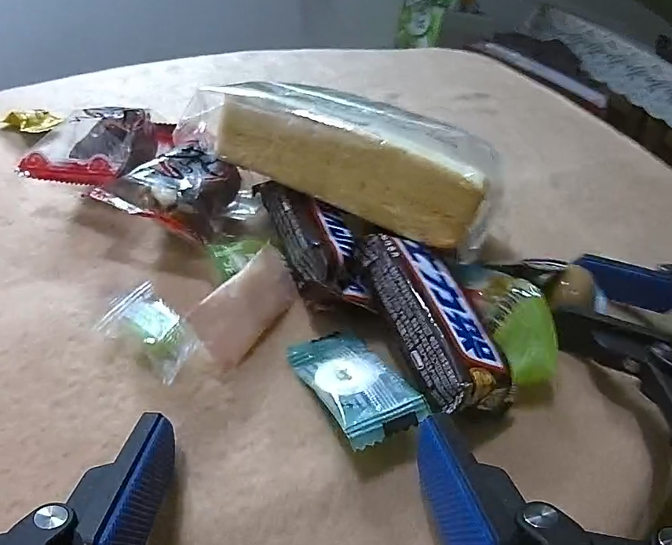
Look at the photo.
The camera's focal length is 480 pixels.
Let me know the depth of the spot at pixel x=377, y=234.
about 16.7 centimetres
Depth of the spot at pixel x=302, y=423 from the viewer?
about 13.5 centimetres
Is the spot at pixel x=231, y=320 at less than 31 centimetres from the camera? (yes/no)
yes
Distance of the spot at pixel x=302, y=423 relative to the spot at pixel x=513, y=425?
about 7.0 centimetres
How much distance separates the camera from the spot at pixel x=400, y=297?
about 14.8 centimetres
Which one is more distant from the lens: the spot at pixel x=271, y=488 or the spot at pixel x=513, y=425?
the spot at pixel x=513, y=425
Distance of the spot at pixel x=341, y=489 from the lens?
about 12.1 centimetres
